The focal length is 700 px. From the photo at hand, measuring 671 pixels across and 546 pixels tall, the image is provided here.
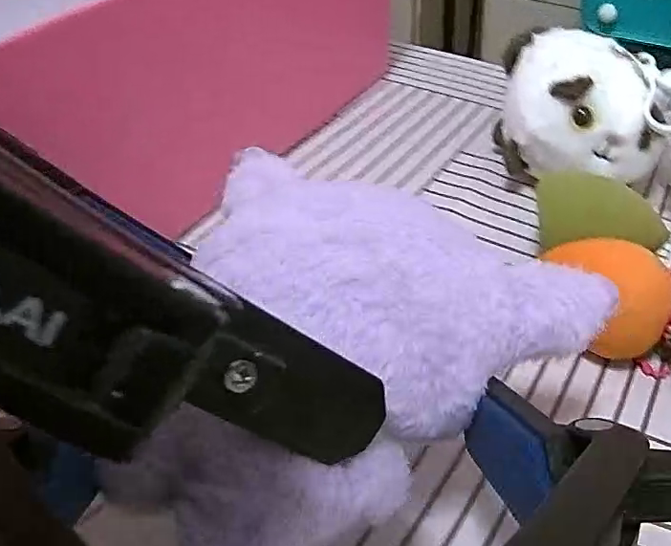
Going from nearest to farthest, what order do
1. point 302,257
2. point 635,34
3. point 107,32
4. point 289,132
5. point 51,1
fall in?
point 302,257 → point 107,32 → point 289,132 → point 51,1 → point 635,34

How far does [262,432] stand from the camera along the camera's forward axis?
4.28 inches

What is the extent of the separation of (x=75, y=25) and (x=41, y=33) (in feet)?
0.046

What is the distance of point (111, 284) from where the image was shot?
0.062 meters

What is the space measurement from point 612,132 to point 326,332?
206 millimetres

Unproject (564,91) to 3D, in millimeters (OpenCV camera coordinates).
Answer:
(99, -76, 288)

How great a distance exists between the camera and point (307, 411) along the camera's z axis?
0.113m

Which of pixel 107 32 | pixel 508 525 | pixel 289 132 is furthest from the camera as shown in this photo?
pixel 289 132

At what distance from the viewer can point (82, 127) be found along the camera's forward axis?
221 millimetres

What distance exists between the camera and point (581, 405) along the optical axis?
0.222 m

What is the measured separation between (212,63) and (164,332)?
8.87 inches

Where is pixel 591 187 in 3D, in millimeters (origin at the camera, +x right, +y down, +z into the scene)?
(100, -32, 264)

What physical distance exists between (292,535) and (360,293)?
0.047 meters

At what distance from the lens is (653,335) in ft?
0.733

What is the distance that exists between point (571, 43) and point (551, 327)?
0.206 metres

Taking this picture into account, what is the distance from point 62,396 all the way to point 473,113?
35.8 centimetres

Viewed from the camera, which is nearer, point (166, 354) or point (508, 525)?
point (166, 354)

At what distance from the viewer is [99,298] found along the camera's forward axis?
0.063m

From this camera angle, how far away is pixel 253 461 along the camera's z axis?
0.403ft

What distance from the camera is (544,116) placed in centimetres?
29.5

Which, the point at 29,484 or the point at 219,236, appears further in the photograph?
the point at 219,236

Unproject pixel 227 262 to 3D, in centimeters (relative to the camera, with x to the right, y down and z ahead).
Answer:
(-2.2, -0.2, 14.4)

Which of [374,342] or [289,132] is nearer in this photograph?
[374,342]
